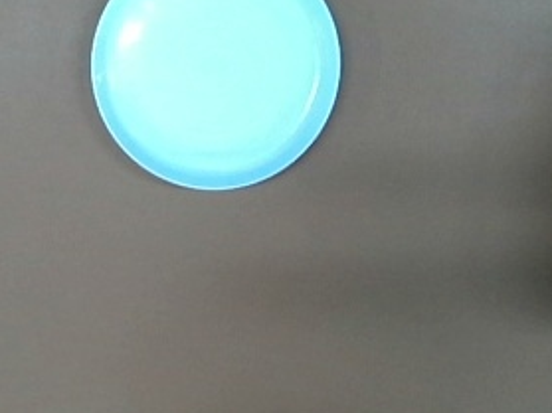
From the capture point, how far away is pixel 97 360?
0.62 meters

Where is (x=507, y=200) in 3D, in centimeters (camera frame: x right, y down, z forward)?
(17.7, -0.5, 63.0)

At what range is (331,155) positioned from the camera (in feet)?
2.00

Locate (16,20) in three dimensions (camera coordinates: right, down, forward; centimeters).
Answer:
(-19.8, -14.3, 56.3)

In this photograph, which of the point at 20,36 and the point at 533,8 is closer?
the point at 20,36

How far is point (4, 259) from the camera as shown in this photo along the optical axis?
594mm

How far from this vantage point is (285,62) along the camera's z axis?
1.914ft

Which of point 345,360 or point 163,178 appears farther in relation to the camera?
point 345,360

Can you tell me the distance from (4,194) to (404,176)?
12.37 inches

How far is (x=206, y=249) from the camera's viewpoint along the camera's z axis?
0.61m

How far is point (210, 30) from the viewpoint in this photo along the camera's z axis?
57.4 centimetres

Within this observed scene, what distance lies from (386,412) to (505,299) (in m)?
0.13

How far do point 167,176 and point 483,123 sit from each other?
0.25 meters

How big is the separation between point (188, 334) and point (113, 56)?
0.23 m

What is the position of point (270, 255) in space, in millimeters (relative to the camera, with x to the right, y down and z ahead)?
(-6, 39, 617)

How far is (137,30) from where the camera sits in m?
0.57

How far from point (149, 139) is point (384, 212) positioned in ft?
0.63

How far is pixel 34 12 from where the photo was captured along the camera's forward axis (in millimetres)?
563

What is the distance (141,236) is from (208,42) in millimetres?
160

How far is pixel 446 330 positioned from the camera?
2.112 ft

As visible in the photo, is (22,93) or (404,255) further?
(404,255)
